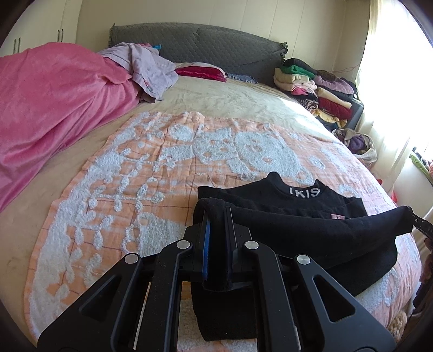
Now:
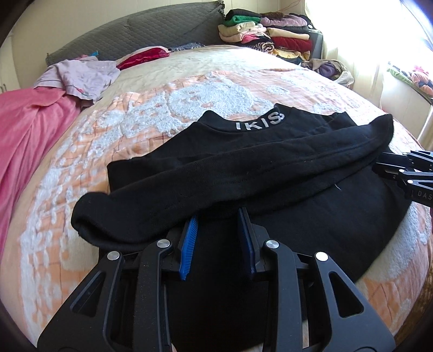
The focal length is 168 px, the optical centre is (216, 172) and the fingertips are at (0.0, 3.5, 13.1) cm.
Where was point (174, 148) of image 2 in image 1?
[249, 192]
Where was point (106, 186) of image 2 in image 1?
[185, 200]
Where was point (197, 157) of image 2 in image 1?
[268, 207]
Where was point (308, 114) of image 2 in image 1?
[334, 194]
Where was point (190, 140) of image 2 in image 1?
[261, 191]
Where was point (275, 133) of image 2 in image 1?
[312, 204]
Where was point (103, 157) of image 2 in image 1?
[179, 171]
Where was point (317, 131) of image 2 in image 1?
[337, 209]
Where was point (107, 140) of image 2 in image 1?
[178, 154]
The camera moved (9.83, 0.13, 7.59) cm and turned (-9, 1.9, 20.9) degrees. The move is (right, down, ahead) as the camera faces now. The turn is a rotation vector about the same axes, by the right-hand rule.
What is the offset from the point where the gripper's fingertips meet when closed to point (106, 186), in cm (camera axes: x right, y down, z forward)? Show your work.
Same point in image 1: (185, 200)
Lens distortion: too large to triangulate
Depth by eye ~ 18.0 cm
Right of the camera ~ -14.0 cm
Down from the camera ~ 1.7 cm
Offset = (right, down, depth) - fingertips = (-14.0, 1.7, 18.0) - (0.0, 3.5, 13.1) = (-14.0, -1.8, 4.9) cm
Between the fingers? no
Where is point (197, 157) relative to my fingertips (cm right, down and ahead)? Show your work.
Same point in image 1: (268, 207)
Lens distortion: small
Corrected for the turn = (268, 207) rotated by (9, -1.9, -20.9) degrees = (266, 161)
Parallax in x = 266 - 197 = 69 px
Pixels from centre = 266 - 216 = 50 px
Depth = (focal length * move right - pixels from centre * move ahead) / parallax = (168 * 9.83 - 50 * 7.59) / 69 = (1651.44 - 379.5) / 69 = 1271.94 / 69 = 18.4 cm
Right of the camera = (x - centre x) * depth / focal length = (197 - 216) * 18.4 / 168 = -2.1 cm
Down from the camera = (y - centre y) * depth / focal length = (157 - 172) * 18.4 / 168 = -1.6 cm
Offset = (right, down, depth) - fingertips = (-2.1, -1.6, 18.4) - (0.0, 3.5, 13.1) = (-2.1, -5.1, 5.3) cm
Between the fingers? no
